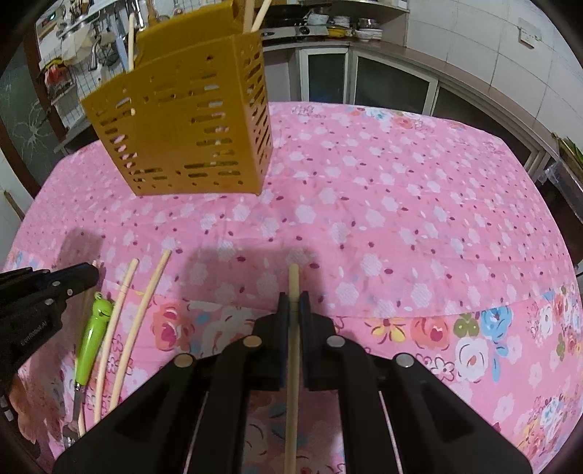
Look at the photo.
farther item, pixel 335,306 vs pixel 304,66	pixel 304,66
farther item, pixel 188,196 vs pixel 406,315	pixel 188,196
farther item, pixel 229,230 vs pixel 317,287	pixel 229,230
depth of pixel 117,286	14.3cm
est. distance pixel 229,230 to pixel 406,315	14.0cm
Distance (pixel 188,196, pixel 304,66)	107.1cm
